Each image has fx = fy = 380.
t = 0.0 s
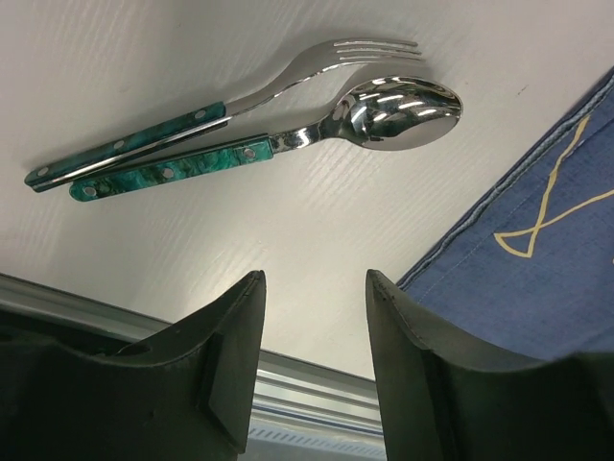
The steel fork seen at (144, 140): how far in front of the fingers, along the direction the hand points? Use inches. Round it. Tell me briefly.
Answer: Roughly 3 inches.
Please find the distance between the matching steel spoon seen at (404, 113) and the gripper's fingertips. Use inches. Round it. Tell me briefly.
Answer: I'd put it at 4 inches.
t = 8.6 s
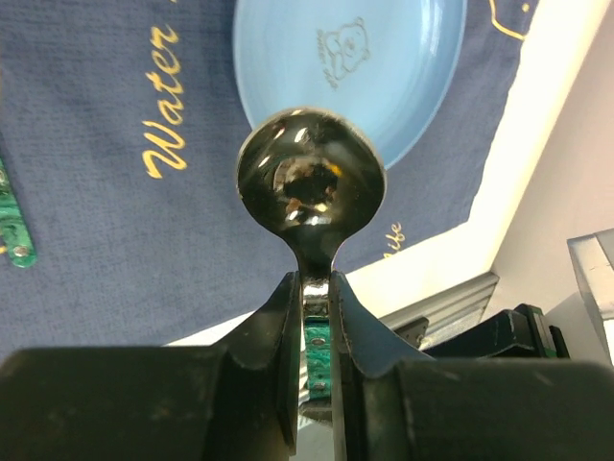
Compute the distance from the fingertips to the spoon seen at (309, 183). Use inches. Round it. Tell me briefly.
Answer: Estimated at 2 inches.
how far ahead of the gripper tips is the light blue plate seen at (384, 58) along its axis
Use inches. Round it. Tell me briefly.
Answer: About 8 inches, forward only.
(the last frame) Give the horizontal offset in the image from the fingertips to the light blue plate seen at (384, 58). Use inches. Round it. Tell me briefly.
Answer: Something like 2 inches right.
